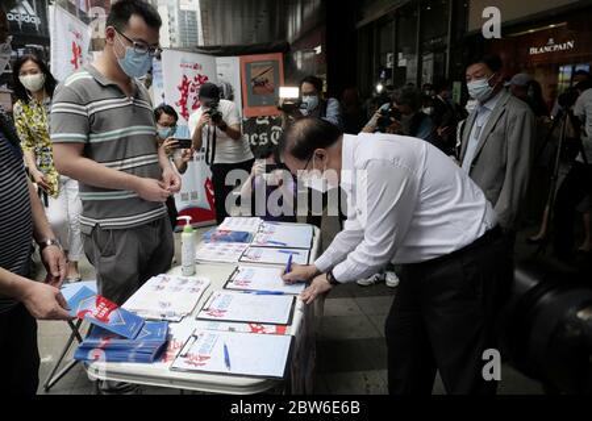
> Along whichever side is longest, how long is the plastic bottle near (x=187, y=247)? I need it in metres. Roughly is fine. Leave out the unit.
0.2
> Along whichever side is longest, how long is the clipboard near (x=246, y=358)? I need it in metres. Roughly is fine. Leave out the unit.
0.3
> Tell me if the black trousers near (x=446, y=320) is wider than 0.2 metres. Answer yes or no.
yes
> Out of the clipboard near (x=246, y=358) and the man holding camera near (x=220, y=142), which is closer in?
clipboard
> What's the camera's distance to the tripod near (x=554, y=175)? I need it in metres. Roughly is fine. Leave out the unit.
4.0
